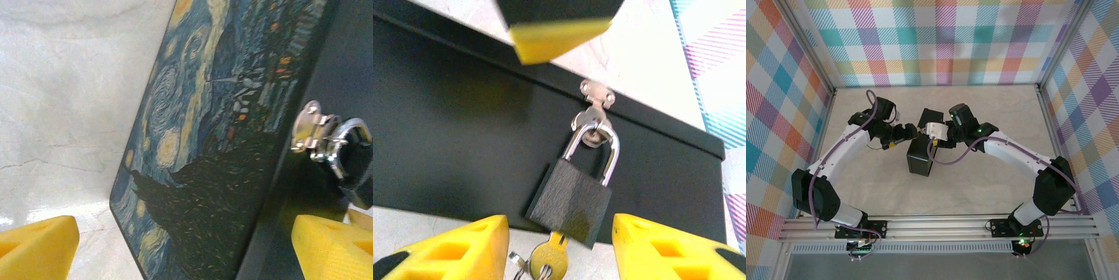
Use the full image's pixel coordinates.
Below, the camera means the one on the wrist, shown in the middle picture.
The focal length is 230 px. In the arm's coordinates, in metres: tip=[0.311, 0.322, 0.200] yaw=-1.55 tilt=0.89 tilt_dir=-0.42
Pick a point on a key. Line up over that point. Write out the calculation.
Key: at (548, 257)
Going straight down, the gripper lands at: (549, 226)
Error right in the image: about -0.001 m
Error up in the image: about -0.012 m
Image right, in the arm's axes = (cos(yaw), sin(yaw)) = (cos(-1.55), sin(-1.55)) = (0.021, -1.000)
Image up, in the arm's axes = (-sin(yaw), cos(yaw)) = (1.000, 0.021)
Move = error right * image right + error up * image up = -0.001 * (0.021, -1.000) + (-0.012) * (1.000, 0.021) = (-0.012, 0.001) m
Goal = tip + move = (0.311, 0.322) + (-0.012, 0.001) = (0.299, 0.323) m
Length of the move = sqrt((-0.012)^2 + 0.001^2) = 0.012 m
Lined up before moving (within 0.02 m)? 0.012 < 0.02, so yes
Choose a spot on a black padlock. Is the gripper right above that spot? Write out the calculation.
Black padlock: at (571, 201)
Going straight down, the gripper lands at: (549, 226)
Error right in the image: about 0.011 m
Error up in the image: about 0.012 m
Image right, in the arm's axes = (cos(yaw), sin(yaw)) = (cos(-1.55), sin(-1.55)) = (0.021, -1.000)
Image up, in the arm's axes = (-sin(yaw), cos(yaw)) = (1.000, 0.021)
Move = error right * image right + error up * image up = 0.011 * (0.021, -1.000) + 0.012 * (1.000, 0.021) = (0.012, -0.011) m
Goal = tip + move = (0.311, 0.322) + (0.012, -0.011) = (0.323, 0.311) m
Length of the move = sqrt(0.012^2 + (-0.011)^2) = 0.016 m
Lined up (within 0.02 m)? 0.016 < 0.02, so yes
